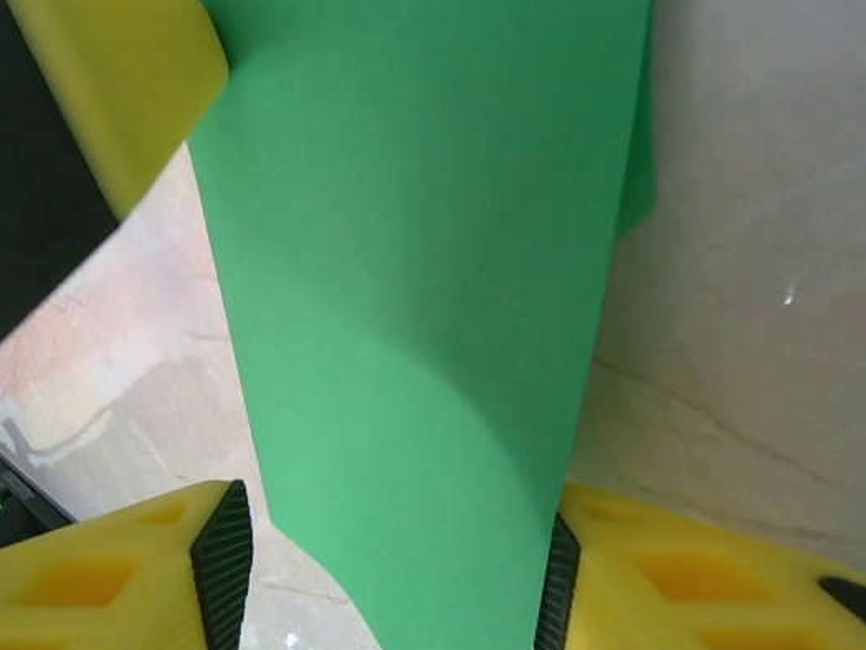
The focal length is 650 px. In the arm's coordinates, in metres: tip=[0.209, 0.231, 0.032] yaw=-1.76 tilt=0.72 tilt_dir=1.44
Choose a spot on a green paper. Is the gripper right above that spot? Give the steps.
Green paper: at (410, 148)
Where the gripper would land: (476, 424)
Error right in the picture ≈ -0.014 m
Error up in the picture ≈ 0.044 m
Picture right, in the arm's axes = (cos(yaw), sin(yaw)) = (cos(-1.76), sin(-1.76)) = (-0.188, -0.982)
Picture up, in the arm's axes = (-sin(yaw), cos(yaw)) = (0.982, -0.188)
Move = error right * picture right + error up * picture up = -0.014 * (-0.188, -0.982) + 0.044 * (0.982, -0.188) = (0.046, 0.005) m
New position = tip + move = (0.209, 0.231) + (0.046, 0.005) = (0.255, 0.236) m
Distance to move = sqrt(0.046^2 + 0.005^2) = 0.046 m
Lined up (within 0.02 m)? 0.046 >= 0.02, so no
